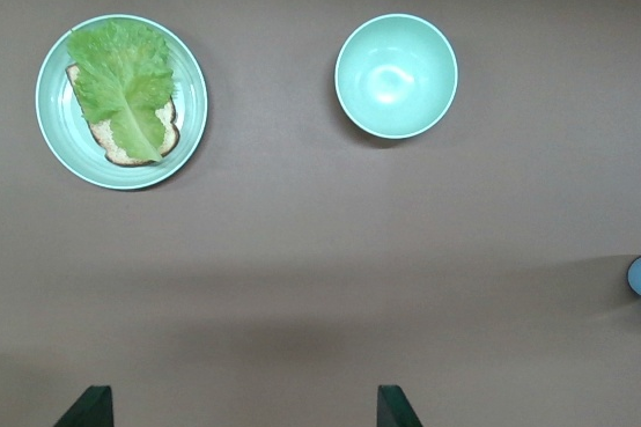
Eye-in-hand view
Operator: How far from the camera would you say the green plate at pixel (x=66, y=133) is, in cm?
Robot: 53.4
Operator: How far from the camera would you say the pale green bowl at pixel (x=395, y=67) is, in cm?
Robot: 53.0
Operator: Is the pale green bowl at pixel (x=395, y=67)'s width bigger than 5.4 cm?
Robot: Yes
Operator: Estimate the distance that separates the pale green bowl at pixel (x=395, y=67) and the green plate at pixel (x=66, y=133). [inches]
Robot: 15.7
